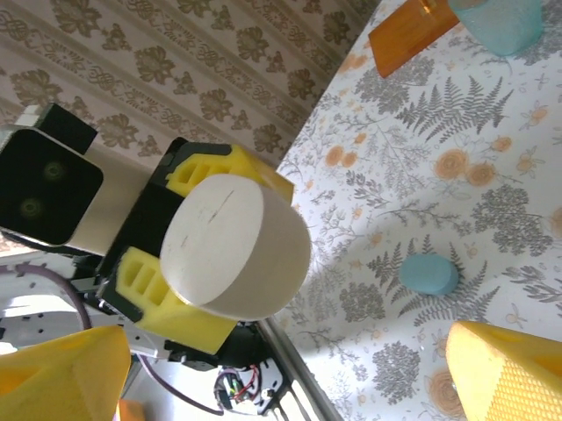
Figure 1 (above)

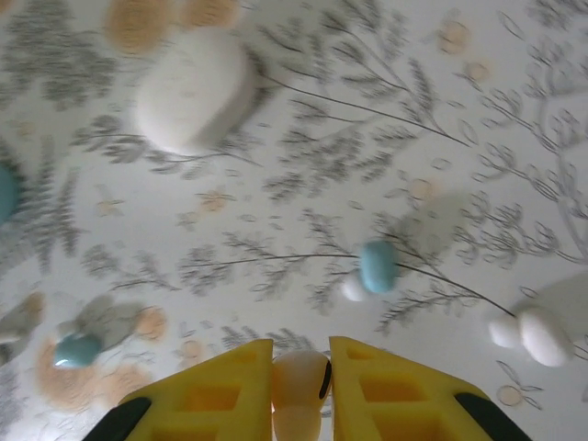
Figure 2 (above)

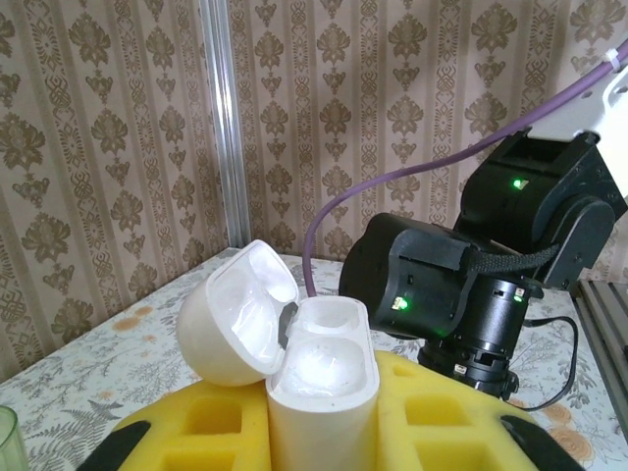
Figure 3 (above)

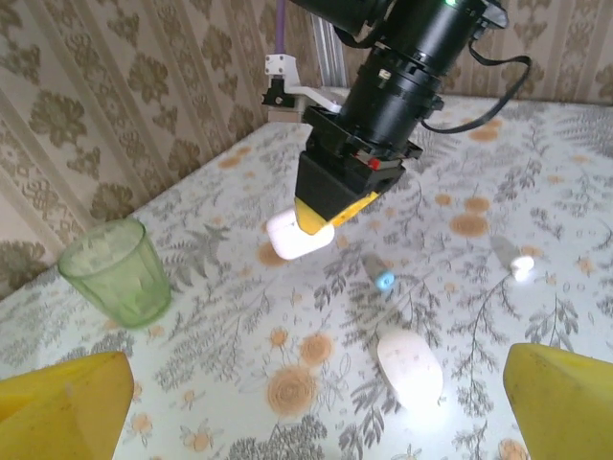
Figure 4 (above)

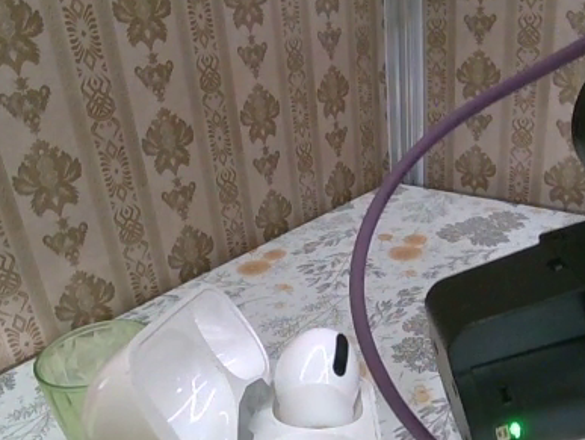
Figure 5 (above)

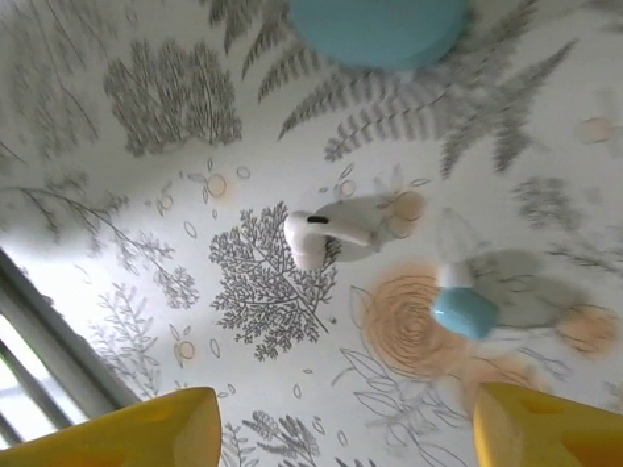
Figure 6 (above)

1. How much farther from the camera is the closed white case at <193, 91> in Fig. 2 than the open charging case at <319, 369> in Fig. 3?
8.1 centimetres
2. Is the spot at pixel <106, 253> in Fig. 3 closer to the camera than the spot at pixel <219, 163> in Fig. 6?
no
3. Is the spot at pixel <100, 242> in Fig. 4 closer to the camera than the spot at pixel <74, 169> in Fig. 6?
no
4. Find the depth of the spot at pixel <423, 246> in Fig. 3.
21.6 centimetres
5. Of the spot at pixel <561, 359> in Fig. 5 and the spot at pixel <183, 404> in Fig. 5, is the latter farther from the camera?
no
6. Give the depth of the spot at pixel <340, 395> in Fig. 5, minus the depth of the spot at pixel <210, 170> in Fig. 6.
-12.7 centimetres
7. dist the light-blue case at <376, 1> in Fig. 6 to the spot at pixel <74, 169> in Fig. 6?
16.3 centimetres
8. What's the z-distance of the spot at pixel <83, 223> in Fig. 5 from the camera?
60.7 centimetres
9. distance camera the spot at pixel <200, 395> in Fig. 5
7.3 centimetres
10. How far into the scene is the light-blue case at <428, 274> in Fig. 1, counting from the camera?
35.8 centimetres
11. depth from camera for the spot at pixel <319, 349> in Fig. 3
7.5 centimetres
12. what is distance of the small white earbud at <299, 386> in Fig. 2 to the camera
8.3 centimetres
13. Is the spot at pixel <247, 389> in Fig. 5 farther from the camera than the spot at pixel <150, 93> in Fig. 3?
no
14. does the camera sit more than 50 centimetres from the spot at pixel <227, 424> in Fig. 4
no
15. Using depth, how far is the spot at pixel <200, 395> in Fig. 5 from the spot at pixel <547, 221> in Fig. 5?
75.4 centimetres
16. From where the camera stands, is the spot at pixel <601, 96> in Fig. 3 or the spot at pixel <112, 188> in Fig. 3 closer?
the spot at pixel <601, 96> in Fig. 3
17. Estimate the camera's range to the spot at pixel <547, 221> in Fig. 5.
74.8 centimetres
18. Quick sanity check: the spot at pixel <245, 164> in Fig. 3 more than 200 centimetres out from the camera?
no
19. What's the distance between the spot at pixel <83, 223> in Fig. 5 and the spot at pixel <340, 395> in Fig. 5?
56.1 centimetres
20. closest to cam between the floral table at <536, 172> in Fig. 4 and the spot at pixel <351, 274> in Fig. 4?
the spot at pixel <351, 274> in Fig. 4
